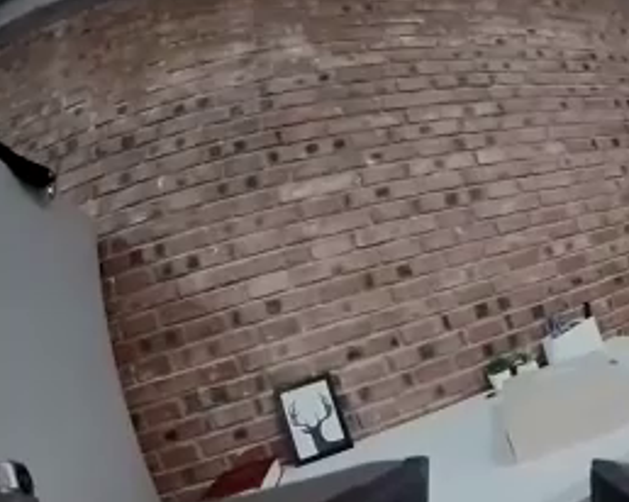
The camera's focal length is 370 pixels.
**Say the depth of the folder at pixel 574,405.**
41.6 centimetres.

**i need the depth for point 522,18**
123.0 centimetres.

**Give me the range from the camera to point 266,342.**
104.9 centimetres.

**Guess how far point 393,495 is from the lens.**
8.5 centimetres.

**how far away is point 508,339 from the camera in this shot**
96.4 centimetres.

**For the log: distance between point 393,495 and the folder at pixel 574,405?**
50.5 centimetres.

**How far is point 474,498 located from point 593,183?**
115.6 centimetres.

